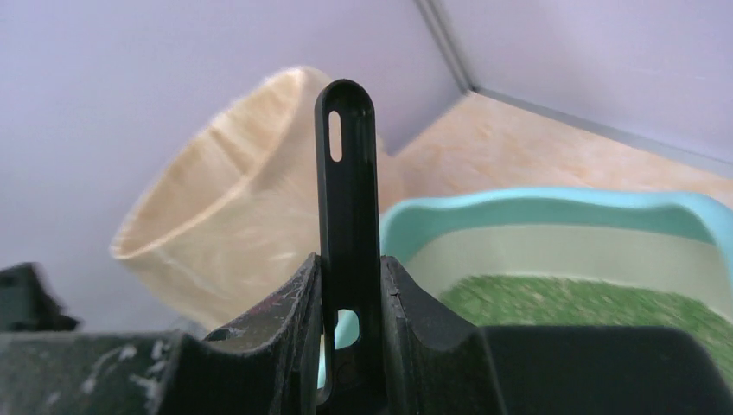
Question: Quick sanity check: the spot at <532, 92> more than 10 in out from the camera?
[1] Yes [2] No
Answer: 1

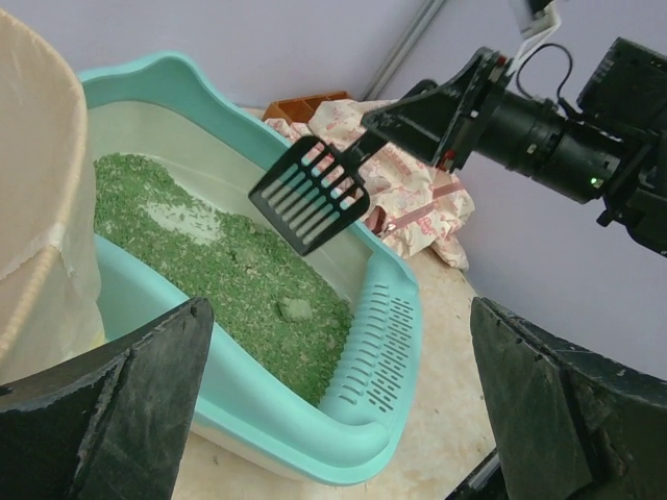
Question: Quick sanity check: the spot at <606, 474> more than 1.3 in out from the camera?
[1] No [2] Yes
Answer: 2

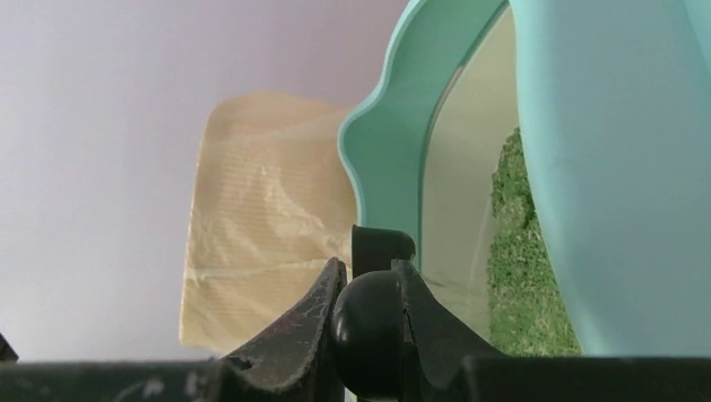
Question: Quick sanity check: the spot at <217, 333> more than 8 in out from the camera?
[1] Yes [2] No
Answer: 1

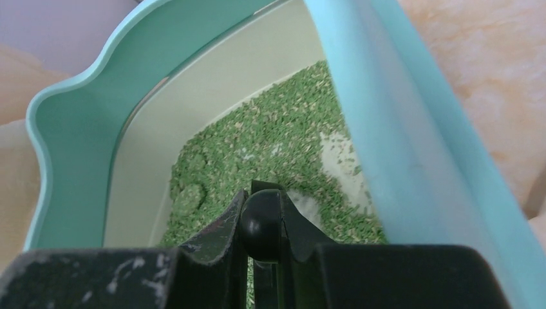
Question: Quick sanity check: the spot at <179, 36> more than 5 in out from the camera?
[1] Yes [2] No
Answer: 1

